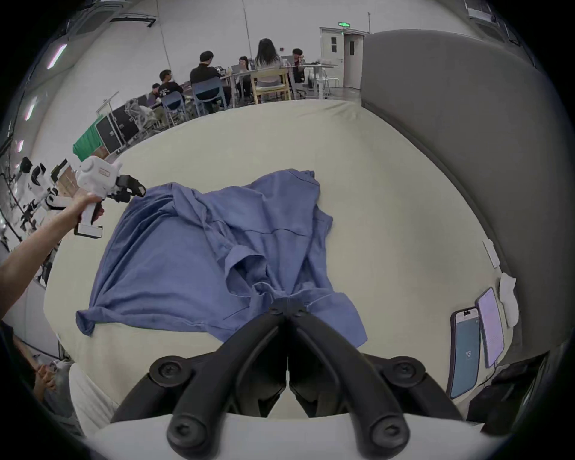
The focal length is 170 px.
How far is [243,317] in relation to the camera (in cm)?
18.5

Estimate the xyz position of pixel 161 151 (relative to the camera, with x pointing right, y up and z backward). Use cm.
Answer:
(-64.0, 40.0, -65.6)

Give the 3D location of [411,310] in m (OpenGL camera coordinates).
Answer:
(0.191, -0.122, -0.198)

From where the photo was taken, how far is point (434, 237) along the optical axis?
264mm

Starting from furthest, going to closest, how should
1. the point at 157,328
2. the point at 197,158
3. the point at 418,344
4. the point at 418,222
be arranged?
the point at 197,158, the point at 418,222, the point at 157,328, the point at 418,344

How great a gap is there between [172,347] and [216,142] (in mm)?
675

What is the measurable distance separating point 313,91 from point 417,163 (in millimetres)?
4409

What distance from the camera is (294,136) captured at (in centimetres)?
53.7

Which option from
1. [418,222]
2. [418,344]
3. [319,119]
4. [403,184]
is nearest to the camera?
[418,344]

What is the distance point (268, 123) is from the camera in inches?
25.48

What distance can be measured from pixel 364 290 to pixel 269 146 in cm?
48.5

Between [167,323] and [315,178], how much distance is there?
0.414 metres

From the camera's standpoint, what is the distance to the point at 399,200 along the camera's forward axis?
32.8 centimetres

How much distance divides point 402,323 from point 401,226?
7.27 inches

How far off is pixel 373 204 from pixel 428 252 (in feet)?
0.489

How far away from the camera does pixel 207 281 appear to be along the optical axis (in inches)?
9.66

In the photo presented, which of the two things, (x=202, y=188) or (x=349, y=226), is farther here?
(x=202, y=188)

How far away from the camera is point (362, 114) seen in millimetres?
691

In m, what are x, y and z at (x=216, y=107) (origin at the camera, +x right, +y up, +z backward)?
(-1.415, 2.465, -2.649)

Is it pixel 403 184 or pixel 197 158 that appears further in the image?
pixel 197 158

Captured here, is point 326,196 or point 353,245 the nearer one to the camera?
point 353,245

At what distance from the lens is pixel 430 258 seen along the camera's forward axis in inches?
9.53

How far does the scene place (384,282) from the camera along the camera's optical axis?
0.231 meters
